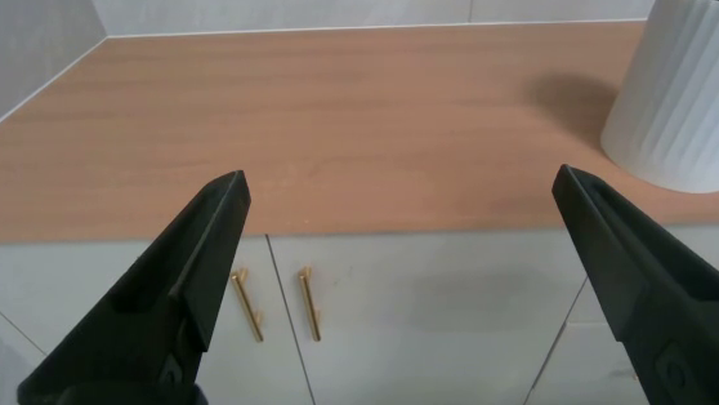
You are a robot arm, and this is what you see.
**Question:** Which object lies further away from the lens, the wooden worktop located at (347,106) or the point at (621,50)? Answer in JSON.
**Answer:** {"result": "point at (621,50)"}

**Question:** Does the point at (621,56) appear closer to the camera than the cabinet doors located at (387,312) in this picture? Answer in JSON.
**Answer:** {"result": false}

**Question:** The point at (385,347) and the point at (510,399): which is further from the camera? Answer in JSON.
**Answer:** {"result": "point at (510,399)"}

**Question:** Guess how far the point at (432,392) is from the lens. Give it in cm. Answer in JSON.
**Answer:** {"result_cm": 80.3}

